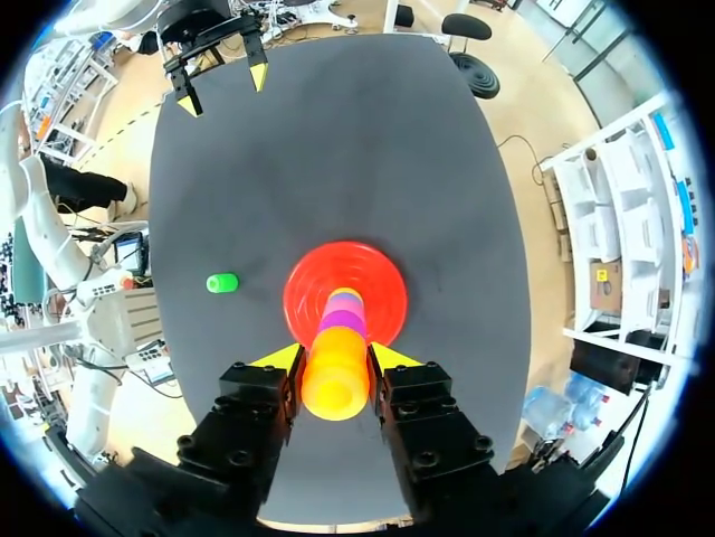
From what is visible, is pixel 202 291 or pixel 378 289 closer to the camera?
pixel 378 289

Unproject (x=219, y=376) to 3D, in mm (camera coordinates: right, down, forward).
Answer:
(-215, 198, 332)

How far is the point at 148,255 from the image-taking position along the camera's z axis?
2.546 feet

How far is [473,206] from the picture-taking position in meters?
0.325

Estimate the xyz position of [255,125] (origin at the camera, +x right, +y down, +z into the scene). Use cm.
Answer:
(-15.4, -23.6, 34.2)

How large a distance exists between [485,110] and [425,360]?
154.3 centimetres

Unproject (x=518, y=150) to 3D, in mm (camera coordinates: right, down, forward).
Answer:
(1089, -692, 1052)

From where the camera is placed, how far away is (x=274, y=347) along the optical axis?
330 millimetres

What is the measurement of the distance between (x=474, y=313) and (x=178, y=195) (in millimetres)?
545

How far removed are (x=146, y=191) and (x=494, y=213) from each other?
72.43 inches

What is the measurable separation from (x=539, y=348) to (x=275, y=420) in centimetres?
164.5

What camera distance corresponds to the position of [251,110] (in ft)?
1.123

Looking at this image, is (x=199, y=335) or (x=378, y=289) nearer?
(x=378, y=289)

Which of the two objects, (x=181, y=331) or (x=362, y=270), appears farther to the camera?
(x=181, y=331)

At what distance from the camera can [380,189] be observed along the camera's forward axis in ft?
1.088

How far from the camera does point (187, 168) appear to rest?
1.129 feet

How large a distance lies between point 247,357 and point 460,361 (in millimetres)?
339

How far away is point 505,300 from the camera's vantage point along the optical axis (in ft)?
1.046

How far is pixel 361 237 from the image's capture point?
0.331m

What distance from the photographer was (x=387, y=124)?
334mm

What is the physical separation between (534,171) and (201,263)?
1691 millimetres
